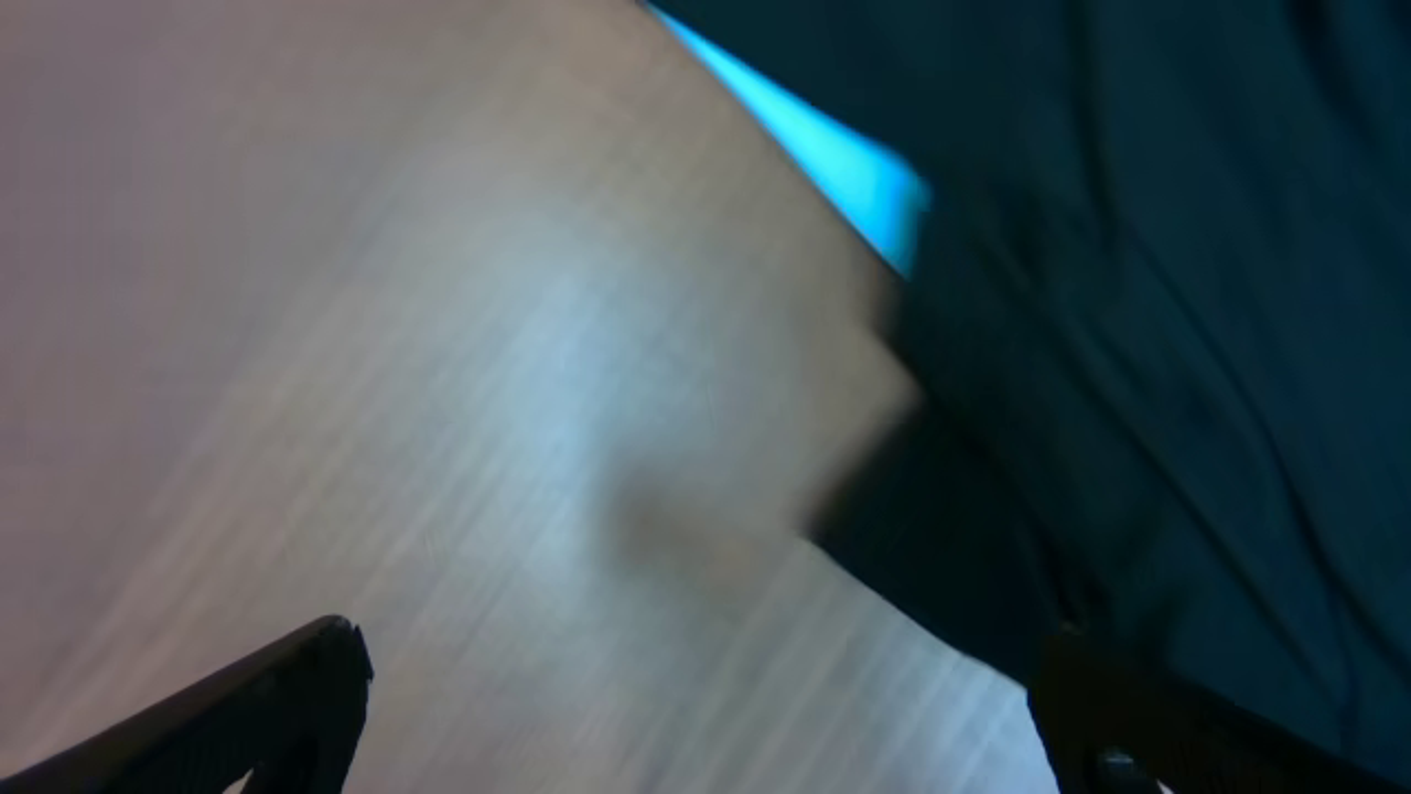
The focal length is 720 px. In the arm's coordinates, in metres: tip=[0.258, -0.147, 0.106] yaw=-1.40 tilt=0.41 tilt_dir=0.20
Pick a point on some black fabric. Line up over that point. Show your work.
Black fabric: pixel (1154, 334)
Spot straight below the gripper: (706, 504)
Offset right in the image ≈ 0.130 m
Offset up in the image ≈ 0.051 m
Image right, in the arm's axes = (cos(yaw), sin(yaw)) = (cos(-1.40), sin(-1.40)) = (0.170, -0.985)
Image up, in the arm's axes = (-sin(yaw), cos(yaw)) = (0.985, 0.170)
Move = offset right * image right + offset up * image up = 0.130 * (0.170, -0.985) + 0.051 * (0.985, 0.170) = (0.072, -0.119) m
New position = tip + move = (0.258, -0.147) + (0.072, -0.119) = (0.330, -0.266) m
Distance to move = sqrt(0.072^2 + (-0.119)^2) = 0.139 m
Lined up already (within 0.02 m)? 0.139 >= 0.02, so no
